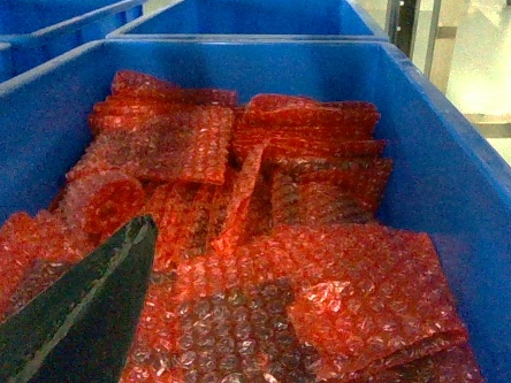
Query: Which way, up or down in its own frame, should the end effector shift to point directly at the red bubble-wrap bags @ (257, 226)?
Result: down
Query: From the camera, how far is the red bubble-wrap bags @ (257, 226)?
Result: 340 mm
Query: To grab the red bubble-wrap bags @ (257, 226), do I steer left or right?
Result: left
